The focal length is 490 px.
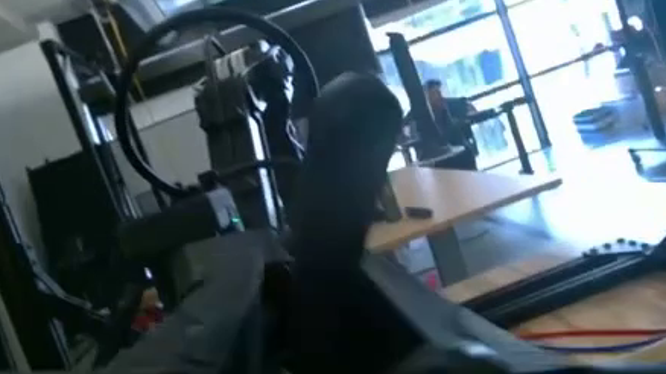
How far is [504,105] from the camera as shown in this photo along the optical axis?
4.459 meters

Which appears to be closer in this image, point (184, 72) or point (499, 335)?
point (499, 335)

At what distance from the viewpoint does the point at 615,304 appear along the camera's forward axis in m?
0.607

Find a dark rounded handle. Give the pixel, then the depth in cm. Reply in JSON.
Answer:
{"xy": [338, 189], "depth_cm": 8.2}

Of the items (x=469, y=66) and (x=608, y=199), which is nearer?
(x=608, y=199)

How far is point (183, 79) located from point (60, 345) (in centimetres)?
445.1

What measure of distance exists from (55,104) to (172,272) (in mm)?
4655

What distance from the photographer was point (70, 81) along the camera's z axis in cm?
193.3

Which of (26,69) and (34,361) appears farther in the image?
(26,69)

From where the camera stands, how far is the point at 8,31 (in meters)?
4.007

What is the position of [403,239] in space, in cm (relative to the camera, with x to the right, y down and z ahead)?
(23.1, 17.6, 171.1)

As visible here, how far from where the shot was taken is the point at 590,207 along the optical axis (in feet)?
10.911

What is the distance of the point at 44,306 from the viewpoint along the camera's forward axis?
1.719 ft

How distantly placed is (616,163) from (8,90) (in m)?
5.078

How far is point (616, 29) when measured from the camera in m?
4.074

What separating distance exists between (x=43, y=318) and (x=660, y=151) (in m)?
4.133

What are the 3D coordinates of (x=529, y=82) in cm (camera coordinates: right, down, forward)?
(168.0, -90.0, 449.8)

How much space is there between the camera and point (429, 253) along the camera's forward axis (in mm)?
1975
